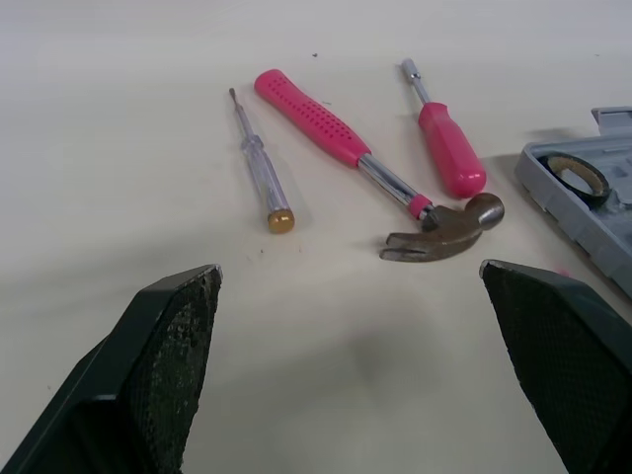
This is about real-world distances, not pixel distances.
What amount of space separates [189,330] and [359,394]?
0.080m

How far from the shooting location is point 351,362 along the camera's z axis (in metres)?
0.146

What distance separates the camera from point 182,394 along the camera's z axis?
0.074 m

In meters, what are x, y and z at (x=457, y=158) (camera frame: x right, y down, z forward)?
(0.076, -0.045, 0.218)

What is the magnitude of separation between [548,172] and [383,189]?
96 mm

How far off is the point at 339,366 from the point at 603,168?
0.786 feet

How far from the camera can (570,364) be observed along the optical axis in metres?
0.068

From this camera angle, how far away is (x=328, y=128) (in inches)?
8.66

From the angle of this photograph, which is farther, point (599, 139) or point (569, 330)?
point (599, 139)

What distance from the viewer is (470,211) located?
19.6 cm

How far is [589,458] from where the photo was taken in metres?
0.064

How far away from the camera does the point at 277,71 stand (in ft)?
0.816

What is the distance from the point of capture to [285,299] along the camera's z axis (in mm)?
161

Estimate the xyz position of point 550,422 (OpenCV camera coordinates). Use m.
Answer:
(0.044, 0.035, 0.075)

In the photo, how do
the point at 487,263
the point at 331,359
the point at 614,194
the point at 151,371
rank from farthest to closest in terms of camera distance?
the point at 614,194 > the point at 331,359 > the point at 487,263 > the point at 151,371

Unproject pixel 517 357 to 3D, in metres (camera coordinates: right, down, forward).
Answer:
(0.044, 0.026, 0.087)

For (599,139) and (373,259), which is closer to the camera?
(373,259)

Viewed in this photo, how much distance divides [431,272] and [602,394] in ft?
0.412

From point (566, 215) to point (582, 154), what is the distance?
2.98 inches

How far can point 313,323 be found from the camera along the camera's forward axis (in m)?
0.155

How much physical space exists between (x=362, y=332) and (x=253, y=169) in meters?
0.102

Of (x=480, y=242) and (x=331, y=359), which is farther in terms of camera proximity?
(x=480, y=242)

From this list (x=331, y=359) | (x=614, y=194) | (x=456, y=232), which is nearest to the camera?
(x=331, y=359)
